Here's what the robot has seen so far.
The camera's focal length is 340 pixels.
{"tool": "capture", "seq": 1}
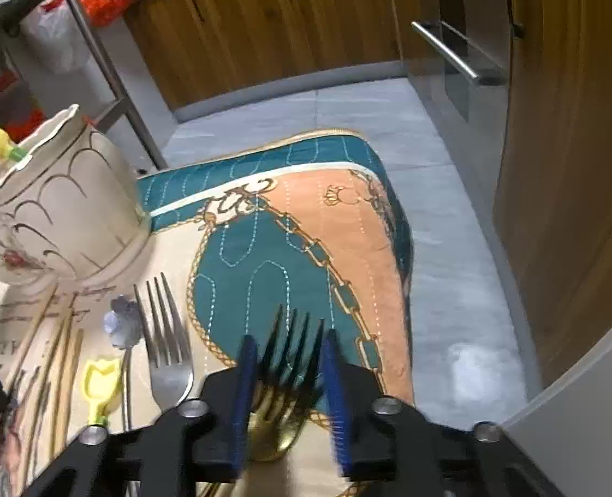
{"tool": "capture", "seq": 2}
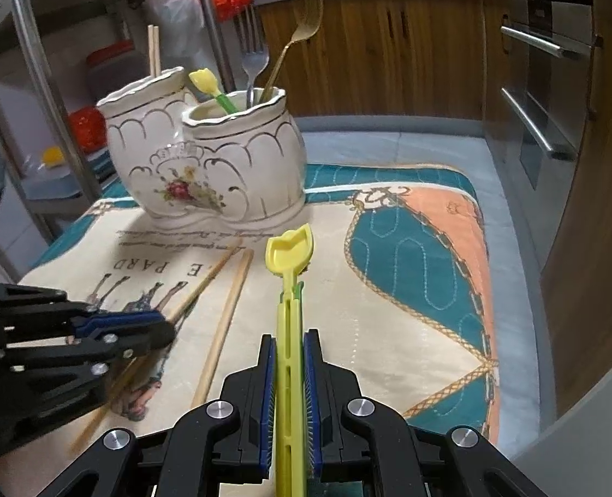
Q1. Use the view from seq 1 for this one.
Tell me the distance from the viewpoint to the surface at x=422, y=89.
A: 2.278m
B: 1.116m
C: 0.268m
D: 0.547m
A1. B

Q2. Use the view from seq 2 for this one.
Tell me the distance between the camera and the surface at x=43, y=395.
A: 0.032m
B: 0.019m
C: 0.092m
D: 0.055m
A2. C

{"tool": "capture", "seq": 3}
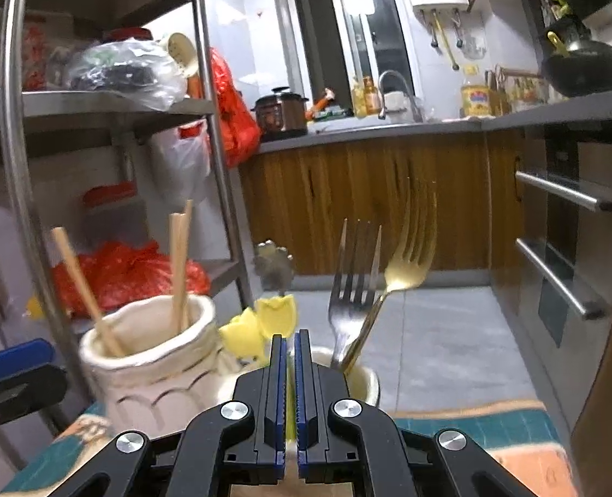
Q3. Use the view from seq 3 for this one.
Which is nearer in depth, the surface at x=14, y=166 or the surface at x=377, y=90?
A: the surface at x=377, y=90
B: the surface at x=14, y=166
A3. B

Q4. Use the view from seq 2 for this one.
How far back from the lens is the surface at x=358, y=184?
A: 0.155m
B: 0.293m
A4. B

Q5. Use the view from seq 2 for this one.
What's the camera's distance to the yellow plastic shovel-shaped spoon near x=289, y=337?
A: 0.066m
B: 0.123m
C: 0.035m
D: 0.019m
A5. B

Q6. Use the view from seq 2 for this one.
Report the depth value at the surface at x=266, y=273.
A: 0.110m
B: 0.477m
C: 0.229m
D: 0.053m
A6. C

